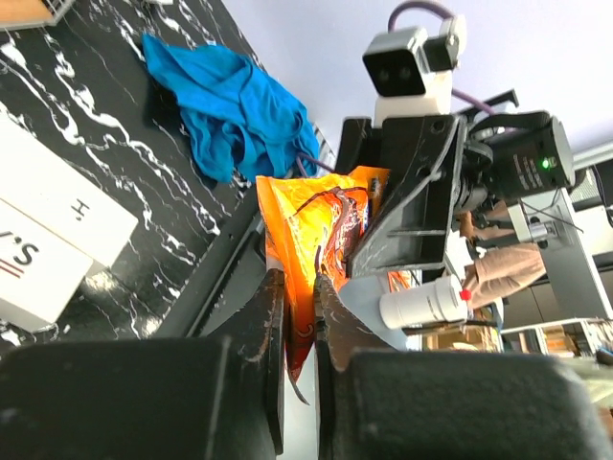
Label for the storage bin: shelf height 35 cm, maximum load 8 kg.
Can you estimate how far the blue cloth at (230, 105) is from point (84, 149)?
8.3 inches

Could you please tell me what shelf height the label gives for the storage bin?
The label gives a shelf height of 35 cm.

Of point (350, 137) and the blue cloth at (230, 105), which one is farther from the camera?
the blue cloth at (230, 105)

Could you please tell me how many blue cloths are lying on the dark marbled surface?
There is one blue cloth on the surface.

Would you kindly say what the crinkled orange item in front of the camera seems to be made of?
It seems to be made of thin, shiny plastic, like a wrapper.

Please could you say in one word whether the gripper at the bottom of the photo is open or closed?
Closed

